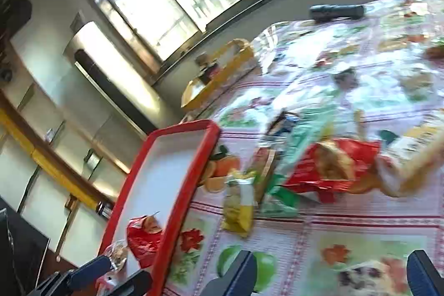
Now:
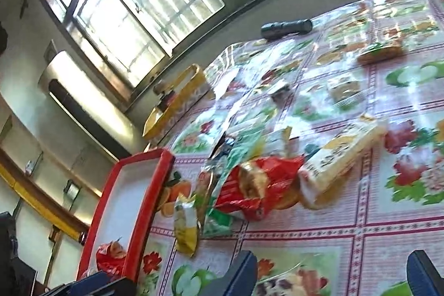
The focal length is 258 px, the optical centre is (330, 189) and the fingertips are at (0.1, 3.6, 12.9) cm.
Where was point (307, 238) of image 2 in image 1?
[388, 226]
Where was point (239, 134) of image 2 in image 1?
[302, 112]
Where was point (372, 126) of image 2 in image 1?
out of view
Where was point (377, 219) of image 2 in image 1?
out of view
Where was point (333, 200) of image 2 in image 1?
[414, 189]
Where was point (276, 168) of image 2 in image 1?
[356, 150]
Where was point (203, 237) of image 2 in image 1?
[260, 216]
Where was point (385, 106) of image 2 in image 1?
out of view
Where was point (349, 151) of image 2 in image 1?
[435, 142]
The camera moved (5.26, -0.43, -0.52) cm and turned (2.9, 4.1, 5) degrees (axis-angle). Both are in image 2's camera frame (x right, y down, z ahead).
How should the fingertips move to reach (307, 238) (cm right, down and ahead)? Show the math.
Same point in image 1: (388, 226)
Lens distortion: small
With the camera's turn undone = (388, 226) rotated by (-2.9, -4.1, -5) degrees = (373, 234)
Parallax in x = 373 - 307 = 66 px
Pixels from centre = 373 - 330 = 43 px
Depth = (focal length × move right - pixels from centre × move ahead) / parallax = (258 × 5.26 - 43 × (-0.52)) / 66 = (1357.08 - (-22.36)) / 66 = 1379.44 / 66 = 20.9 cm
Right of the camera = (x - centre x) × depth / focal length = (307 - 330) × 20.9 / 258 = -1.9 cm
Down from the camera = (y - centre y) × depth / focal length = (238 - 189) × 20.9 / 258 = 4.0 cm
From the fingertips = (right, down, depth) - fingertips = (-1.9, 4.0, 20.9) - (0.1, 3.6, 12.9) = (-2.0, 0.4, 8.0) cm
Would closing now pinch that exact spot? no
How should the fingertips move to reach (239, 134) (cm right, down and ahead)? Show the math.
Same point in image 1: (302, 112)
Lens distortion: too large to triangulate
Depth ≈ 29.7 cm
Right of the camera ≈ -11.3 cm
Down from the camera ≈ -6.8 cm
From the fingertips = (right, down, depth) - fingertips = (-11.3, -6.8, 29.7) - (0.1, 3.6, 12.9) = (-11.4, -10.4, 16.8) cm
Would closing now pinch that exact spot? no
